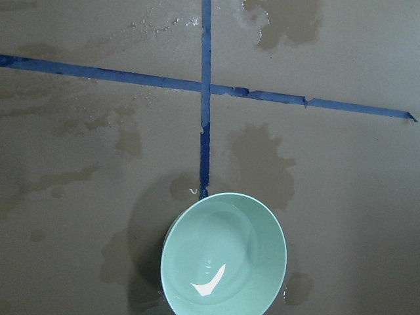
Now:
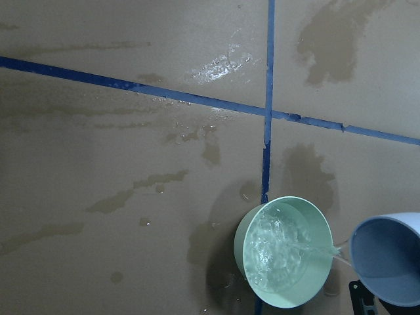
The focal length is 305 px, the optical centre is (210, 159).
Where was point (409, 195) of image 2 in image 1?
[390, 178]
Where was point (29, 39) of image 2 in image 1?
out of view
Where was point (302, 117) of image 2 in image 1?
[251, 91]
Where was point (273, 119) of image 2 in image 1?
[213, 96]
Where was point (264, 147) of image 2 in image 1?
[202, 131]
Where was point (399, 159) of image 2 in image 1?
[378, 137]
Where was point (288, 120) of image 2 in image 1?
[233, 96]
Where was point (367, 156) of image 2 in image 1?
[337, 135]
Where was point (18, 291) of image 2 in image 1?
out of view
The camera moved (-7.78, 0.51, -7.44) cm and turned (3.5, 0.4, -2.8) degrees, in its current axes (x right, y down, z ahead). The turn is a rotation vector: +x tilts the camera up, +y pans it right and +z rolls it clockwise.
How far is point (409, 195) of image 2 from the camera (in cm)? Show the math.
Same point in image 1: (390, 178)
Lens distortion: small
Corrected for the turn = (390, 178) rotated by (-3.5, -0.4, 2.8) degrees = (387, 205)
Parallax in x = 387 - 409 = -22 px
Pixels from centre = 387 - 210 = 177 px
Depth = (focal length * move right - pixels from centre * move ahead) / parallax = (305 * (-7.78) - 177 * (-7.44)) / (-22) = (-2372.9 - (-1316.88)) / (-22) = -1056.02 / (-22) = 48.0 cm
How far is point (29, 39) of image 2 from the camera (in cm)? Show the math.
Same point in image 1: out of view, so can't triangulate
Depth ~ 29.2 cm
